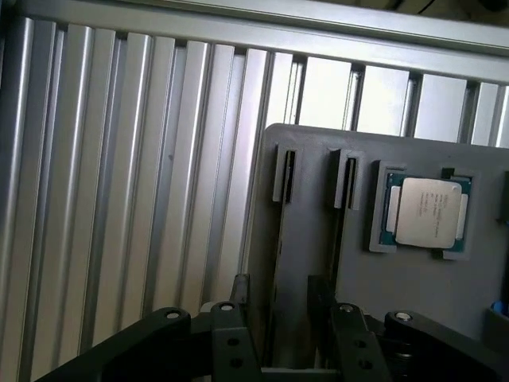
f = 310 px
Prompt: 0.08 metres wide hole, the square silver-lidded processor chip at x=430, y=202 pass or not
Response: Yes.

